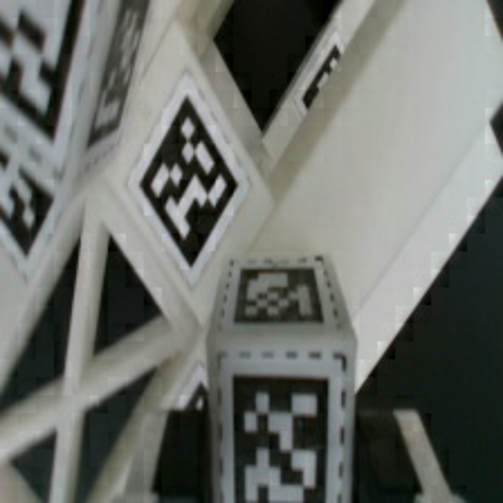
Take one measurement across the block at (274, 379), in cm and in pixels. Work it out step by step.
Physical span ≈ 2.8 cm
Edge pixels: (209, 379), (353, 379)
Span in pixels = 353 - 209 = 144 px
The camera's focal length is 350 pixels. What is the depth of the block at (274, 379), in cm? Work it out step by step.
Depth = focal length × physical span / span in pixels = 350 × 2.8 / 144 = 6.8 cm
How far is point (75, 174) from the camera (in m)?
0.07
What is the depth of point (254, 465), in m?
0.07
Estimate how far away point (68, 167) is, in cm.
7.0
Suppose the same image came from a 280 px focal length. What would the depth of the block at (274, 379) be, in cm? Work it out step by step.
Depth = focal length × physical span / span in pixels = 280 × 2.8 / 144 = 5.4 cm
